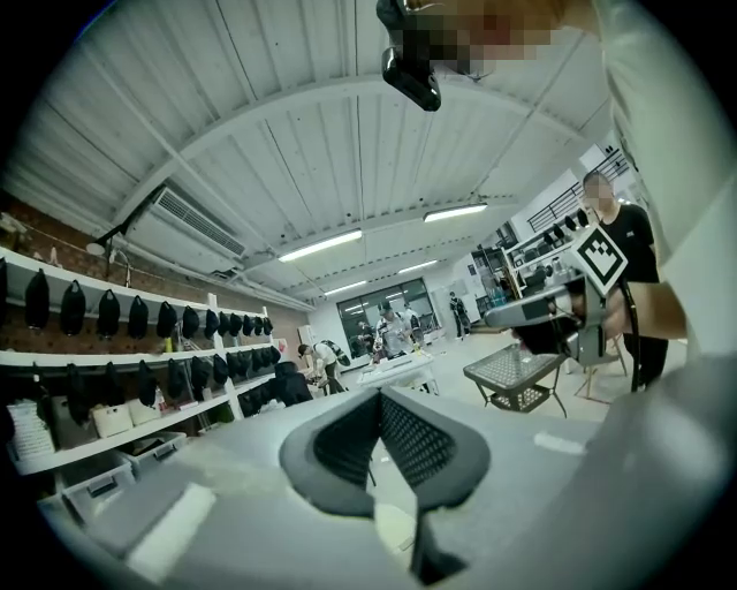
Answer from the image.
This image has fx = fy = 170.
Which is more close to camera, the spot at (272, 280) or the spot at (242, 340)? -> spot at (242, 340)
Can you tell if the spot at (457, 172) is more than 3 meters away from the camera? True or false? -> False
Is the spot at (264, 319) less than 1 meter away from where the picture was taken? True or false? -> False
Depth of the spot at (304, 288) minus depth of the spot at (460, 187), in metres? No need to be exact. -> 2.0
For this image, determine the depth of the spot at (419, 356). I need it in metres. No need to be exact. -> 1.8
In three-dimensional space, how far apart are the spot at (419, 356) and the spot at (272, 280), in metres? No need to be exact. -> 3.4
